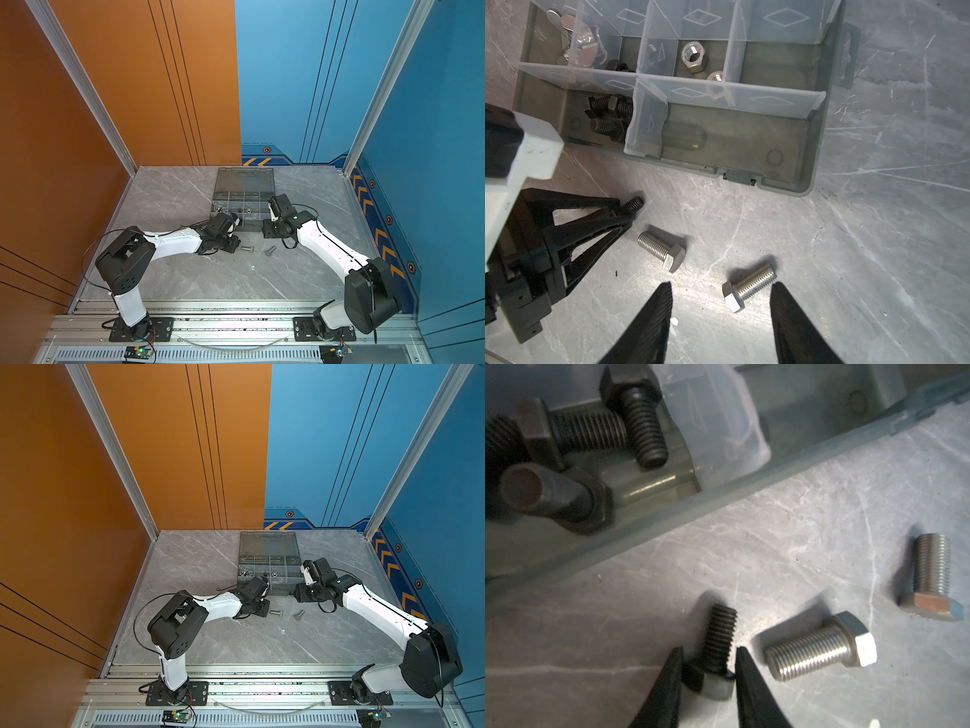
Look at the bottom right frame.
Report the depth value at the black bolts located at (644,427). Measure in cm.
Around 7.9 cm.

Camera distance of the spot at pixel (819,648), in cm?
Around 10.6 cm.

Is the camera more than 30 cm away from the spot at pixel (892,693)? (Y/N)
N.

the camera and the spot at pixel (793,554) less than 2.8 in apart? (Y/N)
N.

